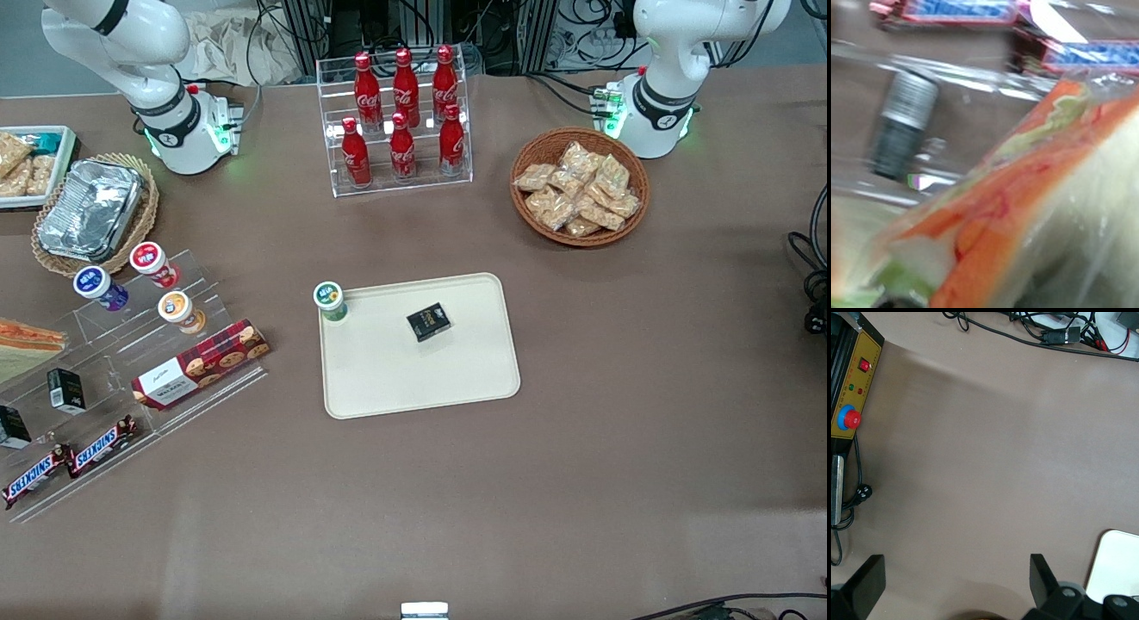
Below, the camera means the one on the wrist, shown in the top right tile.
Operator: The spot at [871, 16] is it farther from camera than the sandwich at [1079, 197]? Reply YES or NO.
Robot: YES
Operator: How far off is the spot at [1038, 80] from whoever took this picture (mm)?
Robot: 436 millimetres
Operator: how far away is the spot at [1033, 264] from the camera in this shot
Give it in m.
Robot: 0.117 metres
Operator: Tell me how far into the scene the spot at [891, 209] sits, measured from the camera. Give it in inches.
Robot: 12.8 inches
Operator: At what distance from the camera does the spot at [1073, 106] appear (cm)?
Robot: 17.8 centimetres
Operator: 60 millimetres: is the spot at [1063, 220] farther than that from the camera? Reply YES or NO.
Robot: YES
